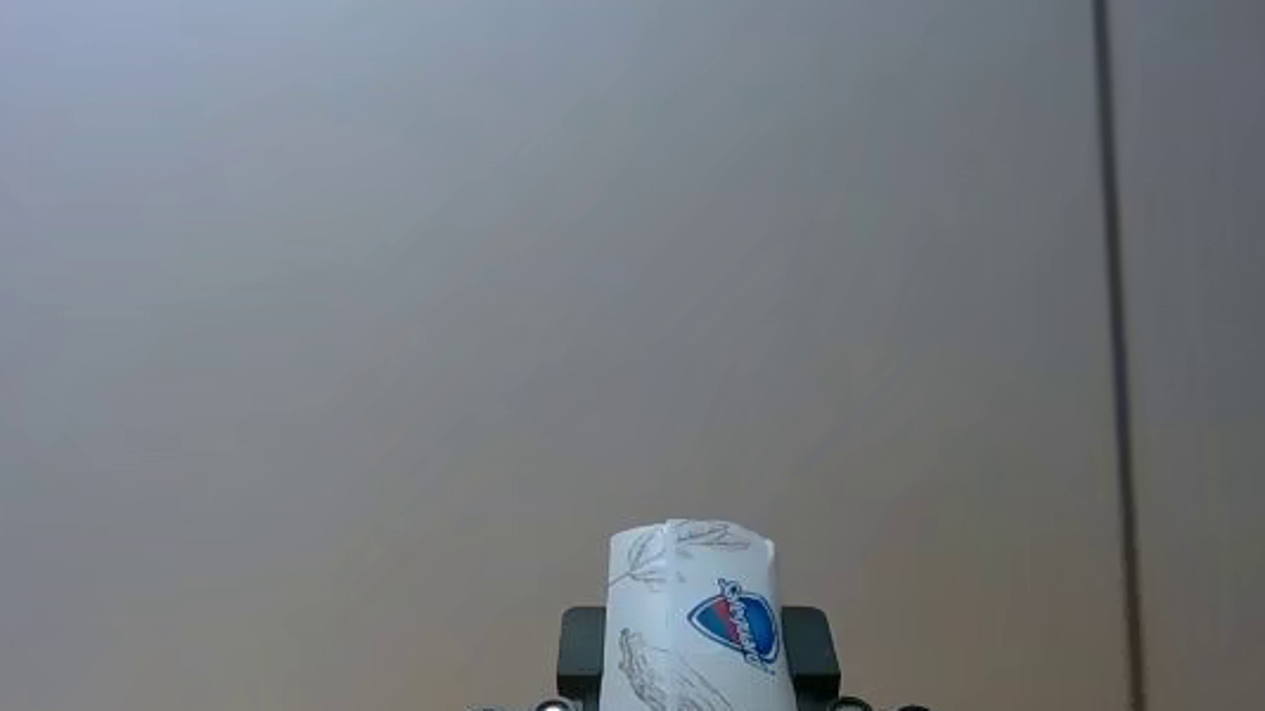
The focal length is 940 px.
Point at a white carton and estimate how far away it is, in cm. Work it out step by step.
Location: (695, 683)
Endpoints: (602, 681), (789, 675)
Size in pixels = sqrt((789 - 602)^2 + (681 - 675)^2) = 187 px
True size ≈ 3.1 cm
Distance = focal length * true size / size in pixels = 940 * 3.1 / 187 = 15.6 cm
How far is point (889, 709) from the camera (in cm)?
41.9
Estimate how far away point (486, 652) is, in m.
0.454
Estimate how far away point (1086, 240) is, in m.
0.388
